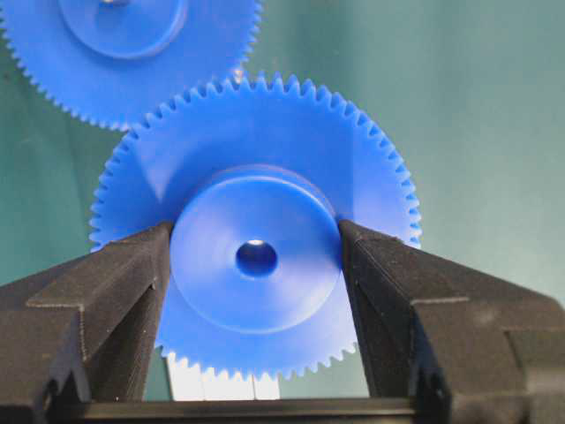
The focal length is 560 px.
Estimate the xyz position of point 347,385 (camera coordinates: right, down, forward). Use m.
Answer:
(0.048, 0.113, 0.358)

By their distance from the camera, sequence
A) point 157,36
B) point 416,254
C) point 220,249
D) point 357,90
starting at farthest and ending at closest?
point 357,90 > point 157,36 > point 220,249 > point 416,254

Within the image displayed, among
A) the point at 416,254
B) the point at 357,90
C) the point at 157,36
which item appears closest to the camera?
the point at 416,254

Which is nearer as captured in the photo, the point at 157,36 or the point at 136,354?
the point at 136,354

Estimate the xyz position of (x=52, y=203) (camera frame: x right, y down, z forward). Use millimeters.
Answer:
(-132, -3, 337)

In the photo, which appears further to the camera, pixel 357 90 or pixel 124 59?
pixel 357 90

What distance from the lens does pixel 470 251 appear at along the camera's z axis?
0.334 meters

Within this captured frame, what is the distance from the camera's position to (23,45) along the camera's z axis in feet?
0.874

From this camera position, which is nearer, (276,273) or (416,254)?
(416,254)

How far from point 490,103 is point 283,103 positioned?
0.193 metres

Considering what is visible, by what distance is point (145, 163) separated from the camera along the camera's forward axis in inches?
6.67

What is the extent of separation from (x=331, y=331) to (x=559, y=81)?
0.715 ft

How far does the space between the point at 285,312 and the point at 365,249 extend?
42 mm

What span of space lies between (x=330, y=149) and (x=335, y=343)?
0.063 m

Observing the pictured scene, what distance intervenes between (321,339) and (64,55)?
0.599 ft

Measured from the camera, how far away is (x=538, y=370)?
0.080 m

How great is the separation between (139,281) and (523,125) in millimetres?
257

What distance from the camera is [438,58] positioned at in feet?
1.009

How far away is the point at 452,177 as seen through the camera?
32.4 cm

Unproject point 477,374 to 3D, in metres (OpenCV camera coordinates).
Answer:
(0.030, 0.024, 0.082)

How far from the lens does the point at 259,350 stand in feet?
0.605

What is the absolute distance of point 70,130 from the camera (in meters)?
0.326

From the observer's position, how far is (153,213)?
0.176 metres
